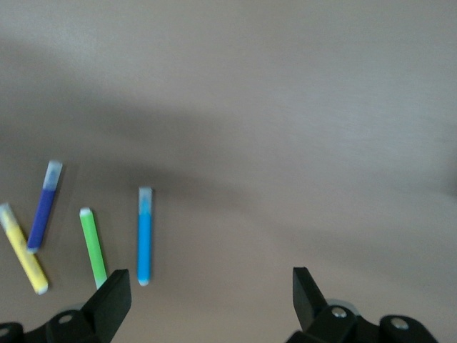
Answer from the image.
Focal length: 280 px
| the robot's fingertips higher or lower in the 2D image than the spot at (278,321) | higher |
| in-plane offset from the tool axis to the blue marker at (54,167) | left by 21.2 centimetres, up by 4.4 centimetres |
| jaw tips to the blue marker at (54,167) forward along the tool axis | 19.5 centimetres |
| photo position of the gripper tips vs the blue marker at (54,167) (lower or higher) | lower |
